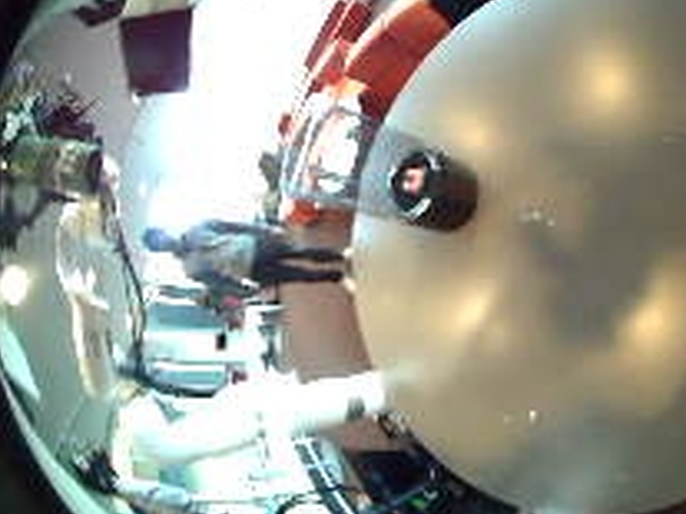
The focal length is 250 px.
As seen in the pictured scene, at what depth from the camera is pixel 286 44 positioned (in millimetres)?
3629

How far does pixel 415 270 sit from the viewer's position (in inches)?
17.03

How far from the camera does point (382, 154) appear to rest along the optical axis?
0.251 m

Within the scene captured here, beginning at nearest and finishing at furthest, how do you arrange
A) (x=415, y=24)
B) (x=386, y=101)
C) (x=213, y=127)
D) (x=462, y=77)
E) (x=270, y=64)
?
(x=462, y=77)
(x=415, y=24)
(x=386, y=101)
(x=270, y=64)
(x=213, y=127)

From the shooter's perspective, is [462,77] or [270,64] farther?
[270,64]

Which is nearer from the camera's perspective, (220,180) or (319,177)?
(319,177)

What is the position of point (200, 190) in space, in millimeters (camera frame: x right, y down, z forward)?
(-2816, -1173, 4605)

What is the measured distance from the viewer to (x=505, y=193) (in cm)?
27.4

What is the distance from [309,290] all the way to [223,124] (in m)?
3.539

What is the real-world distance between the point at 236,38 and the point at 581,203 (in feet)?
17.482

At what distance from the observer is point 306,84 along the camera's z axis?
381.9 centimetres

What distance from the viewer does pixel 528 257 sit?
24.0 centimetres

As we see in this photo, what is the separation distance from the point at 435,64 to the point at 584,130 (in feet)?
1.297

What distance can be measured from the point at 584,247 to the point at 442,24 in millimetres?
1386

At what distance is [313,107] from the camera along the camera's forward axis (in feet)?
0.787

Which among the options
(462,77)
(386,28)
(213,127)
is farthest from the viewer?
(213,127)

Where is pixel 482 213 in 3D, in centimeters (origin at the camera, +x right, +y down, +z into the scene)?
(19.4, -6.0, 30.8)

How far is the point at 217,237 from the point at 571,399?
2062mm

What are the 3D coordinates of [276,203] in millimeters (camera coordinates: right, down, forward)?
(-1091, -823, 4052)

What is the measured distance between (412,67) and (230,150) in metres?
4.227

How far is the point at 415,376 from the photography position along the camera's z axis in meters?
0.410

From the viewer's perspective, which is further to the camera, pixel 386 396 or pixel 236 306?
pixel 236 306

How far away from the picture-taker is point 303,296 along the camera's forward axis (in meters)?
3.426
